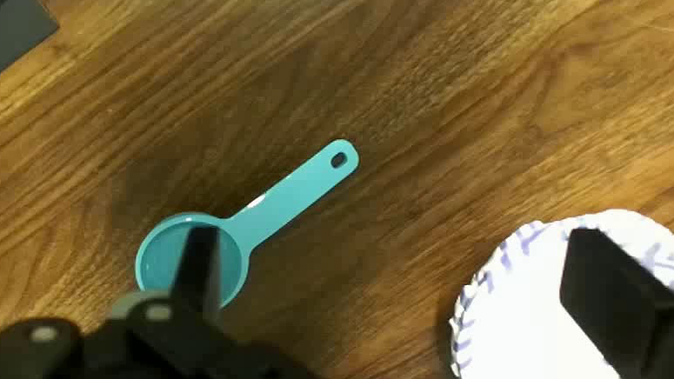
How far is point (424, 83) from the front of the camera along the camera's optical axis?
0.369m

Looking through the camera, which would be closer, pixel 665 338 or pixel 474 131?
pixel 665 338

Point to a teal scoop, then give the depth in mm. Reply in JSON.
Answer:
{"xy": [277, 207], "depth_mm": 362}

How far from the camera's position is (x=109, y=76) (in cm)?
34.4

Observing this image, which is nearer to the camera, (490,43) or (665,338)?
(665,338)

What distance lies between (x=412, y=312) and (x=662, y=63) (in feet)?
0.679

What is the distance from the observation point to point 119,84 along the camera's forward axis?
1.137 feet

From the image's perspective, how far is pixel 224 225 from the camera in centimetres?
35.3

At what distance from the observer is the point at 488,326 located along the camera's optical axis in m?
0.384

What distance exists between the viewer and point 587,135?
0.393 metres

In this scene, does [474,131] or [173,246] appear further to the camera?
[474,131]

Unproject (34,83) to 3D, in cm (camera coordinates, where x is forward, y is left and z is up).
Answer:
(34.0, 16.9, 5.9)

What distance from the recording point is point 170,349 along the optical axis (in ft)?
0.336

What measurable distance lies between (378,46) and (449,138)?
0.229 ft

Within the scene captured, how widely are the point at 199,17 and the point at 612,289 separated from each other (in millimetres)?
264

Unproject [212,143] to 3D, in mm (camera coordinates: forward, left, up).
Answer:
(366, 73, 27)

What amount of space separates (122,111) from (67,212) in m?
0.073

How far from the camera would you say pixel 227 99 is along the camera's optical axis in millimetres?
358
